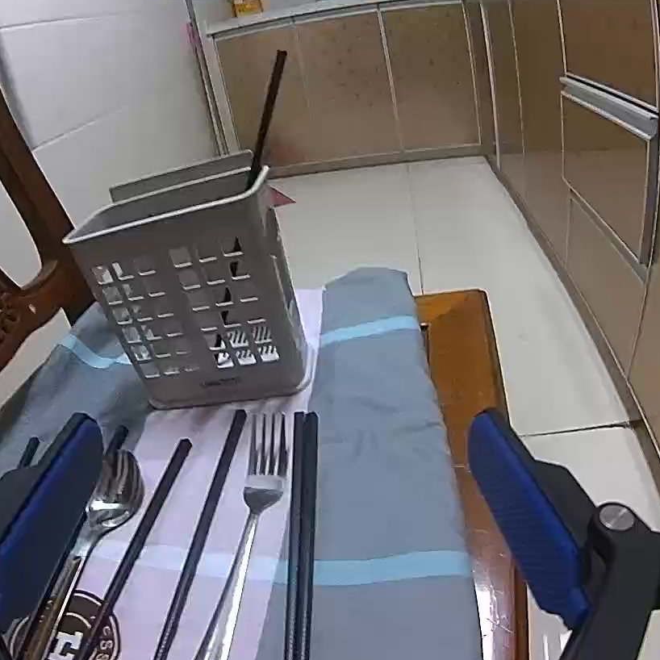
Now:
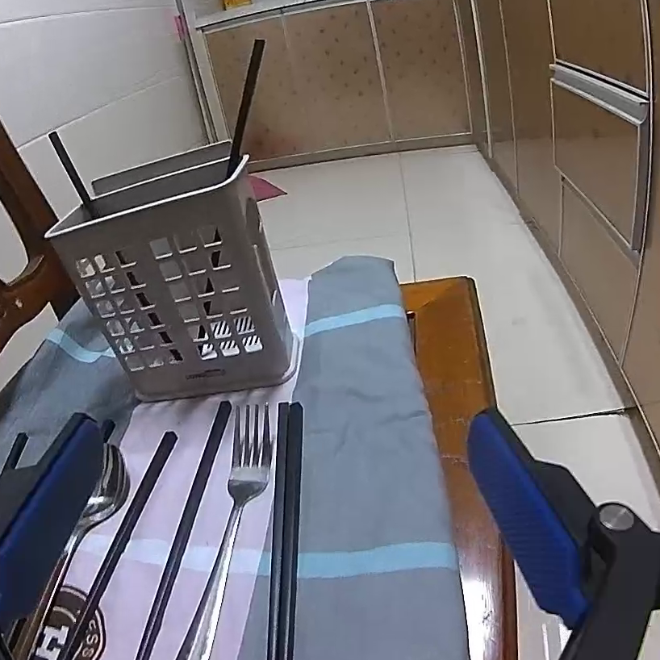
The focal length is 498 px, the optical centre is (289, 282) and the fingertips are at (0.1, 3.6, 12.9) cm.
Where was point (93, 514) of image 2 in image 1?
[107, 520]
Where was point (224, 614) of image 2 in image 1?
[240, 620]
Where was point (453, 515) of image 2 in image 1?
[466, 524]
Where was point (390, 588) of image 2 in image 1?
[405, 595]
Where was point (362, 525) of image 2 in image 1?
[377, 533]
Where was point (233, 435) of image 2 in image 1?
[249, 444]
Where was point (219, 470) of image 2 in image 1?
[235, 478]
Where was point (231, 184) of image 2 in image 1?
[252, 195]
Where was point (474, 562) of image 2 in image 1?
[486, 570]
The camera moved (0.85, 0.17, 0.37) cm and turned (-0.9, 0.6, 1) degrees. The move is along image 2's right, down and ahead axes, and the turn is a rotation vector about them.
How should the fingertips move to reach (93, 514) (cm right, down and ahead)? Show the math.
In image 1: (107, 520)
Lens distortion: too large to triangulate
Depth ~ 28.0 cm
Right of the camera ~ -12.8 cm
Down from the camera ~ 15.1 cm
From the fingertips = (right, down, depth) - fingertips = (-12.8, 15.1, 28.0) - (0.1, 3.6, 12.9) = (-12.9, 11.5, 15.1) cm
If I closed now, would that point be between the fingertips? no
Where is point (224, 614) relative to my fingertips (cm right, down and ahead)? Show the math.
In image 1: (240, 620)
Lens distortion: too large to triangulate
Depth ~ 20.4 cm
Right of the camera ~ -3.2 cm
Down from the camera ~ 16.4 cm
From the fingertips = (right, down, depth) - fingertips = (-3.2, 16.4, 20.4) - (0.1, 3.6, 12.9) = (-3.3, 12.8, 7.5) cm
If I closed now, would that point be between the fingertips? no
